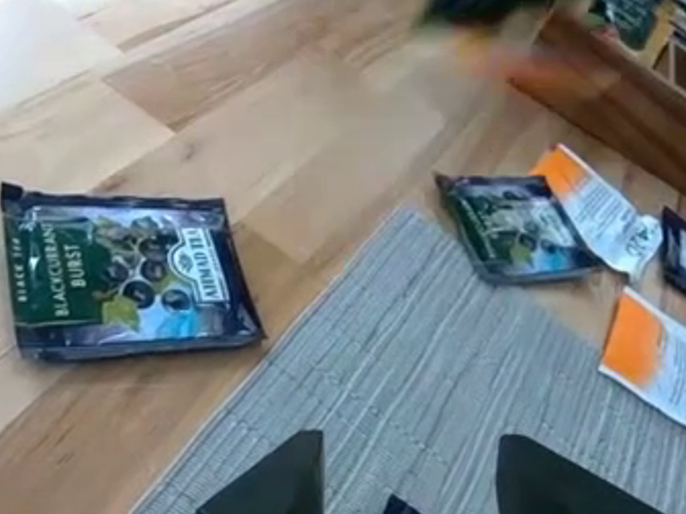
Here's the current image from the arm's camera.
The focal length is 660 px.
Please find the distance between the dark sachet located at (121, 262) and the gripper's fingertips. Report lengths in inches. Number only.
5.7
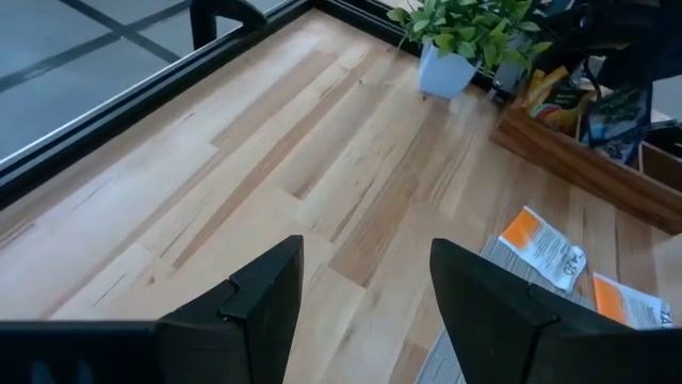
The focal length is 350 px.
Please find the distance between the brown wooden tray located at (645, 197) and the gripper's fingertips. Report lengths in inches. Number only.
17.2
